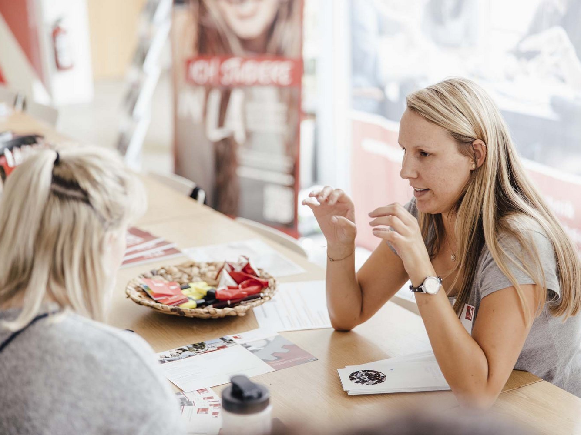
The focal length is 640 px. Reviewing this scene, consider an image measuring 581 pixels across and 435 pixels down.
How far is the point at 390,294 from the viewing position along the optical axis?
1748mm

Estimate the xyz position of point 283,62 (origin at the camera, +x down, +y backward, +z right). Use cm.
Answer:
(-99, -411, -5)

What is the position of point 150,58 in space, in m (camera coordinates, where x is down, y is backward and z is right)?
(-1.30, -5.27, -1.14)

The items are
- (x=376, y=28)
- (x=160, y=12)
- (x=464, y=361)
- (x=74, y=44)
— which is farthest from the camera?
(x=74, y=44)

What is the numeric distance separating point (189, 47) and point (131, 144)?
1.35m

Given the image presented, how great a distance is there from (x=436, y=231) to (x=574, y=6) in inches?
63.5

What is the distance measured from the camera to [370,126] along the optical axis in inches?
165

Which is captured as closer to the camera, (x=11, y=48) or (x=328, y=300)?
(x=328, y=300)

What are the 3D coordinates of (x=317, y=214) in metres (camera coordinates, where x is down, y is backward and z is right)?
(-0.01, -1.76, 0.07)

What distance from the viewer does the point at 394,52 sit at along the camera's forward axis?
12.8 feet

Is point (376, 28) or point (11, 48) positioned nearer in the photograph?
point (376, 28)

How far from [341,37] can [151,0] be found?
1.68 meters

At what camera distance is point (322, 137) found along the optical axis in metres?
4.73

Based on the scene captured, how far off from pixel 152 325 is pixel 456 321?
0.77 metres

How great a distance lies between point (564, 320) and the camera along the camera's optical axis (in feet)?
4.85

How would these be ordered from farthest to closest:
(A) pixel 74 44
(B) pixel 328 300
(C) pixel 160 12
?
(A) pixel 74 44 > (C) pixel 160 12 > (B) pixel 328 300

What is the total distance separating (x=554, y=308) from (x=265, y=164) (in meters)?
3.04

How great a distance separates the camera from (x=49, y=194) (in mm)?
960

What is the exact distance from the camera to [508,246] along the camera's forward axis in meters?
1.42

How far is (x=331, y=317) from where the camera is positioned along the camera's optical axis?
166cm

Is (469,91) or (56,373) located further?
(469,91)

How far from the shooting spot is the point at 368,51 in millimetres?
4092

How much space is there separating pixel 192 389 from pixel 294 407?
0.74ft
